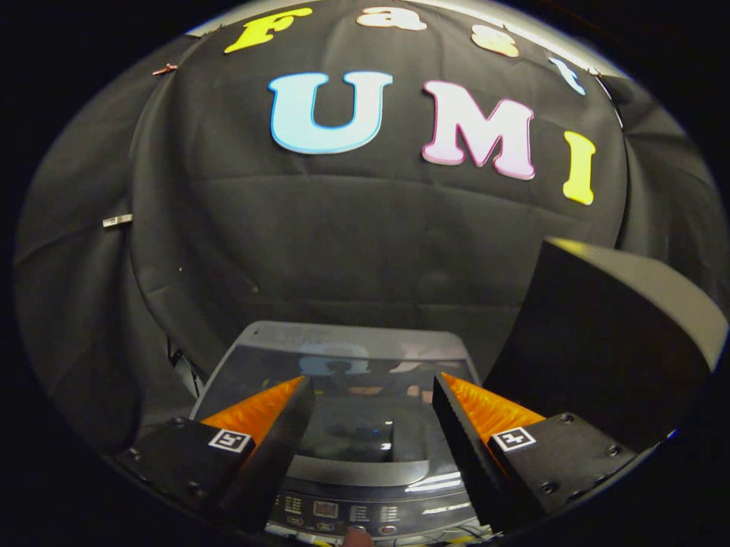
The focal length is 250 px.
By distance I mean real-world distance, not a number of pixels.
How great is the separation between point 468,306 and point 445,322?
92 mm

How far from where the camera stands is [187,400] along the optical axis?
0.81 metres

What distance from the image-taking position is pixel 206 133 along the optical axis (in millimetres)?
469

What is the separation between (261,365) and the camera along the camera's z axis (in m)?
0.31

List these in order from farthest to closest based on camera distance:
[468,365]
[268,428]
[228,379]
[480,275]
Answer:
[480,275]
[468,365]
[228,379]
[268,428]

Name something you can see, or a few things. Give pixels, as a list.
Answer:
- grey top-loading washing machine [340, 342]
- tall black box [606, 342]
- control panel [355, 513]

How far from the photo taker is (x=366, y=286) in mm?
678

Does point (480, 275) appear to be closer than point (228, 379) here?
No

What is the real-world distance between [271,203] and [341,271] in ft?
0.91

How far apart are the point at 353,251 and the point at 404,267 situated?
5.79 inches

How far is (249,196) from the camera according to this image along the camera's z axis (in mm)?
563

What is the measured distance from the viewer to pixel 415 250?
2.123 feet

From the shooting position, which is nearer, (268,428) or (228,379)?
(268,428)

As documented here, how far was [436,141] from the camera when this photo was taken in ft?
1.76

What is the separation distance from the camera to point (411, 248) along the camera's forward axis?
0.65 m

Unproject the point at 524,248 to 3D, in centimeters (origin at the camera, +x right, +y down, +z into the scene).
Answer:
(48.5, -9.5, 64.8)

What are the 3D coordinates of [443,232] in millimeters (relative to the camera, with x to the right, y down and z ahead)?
(208, -126, 632)

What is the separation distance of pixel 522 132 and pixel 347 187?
0.56 meters
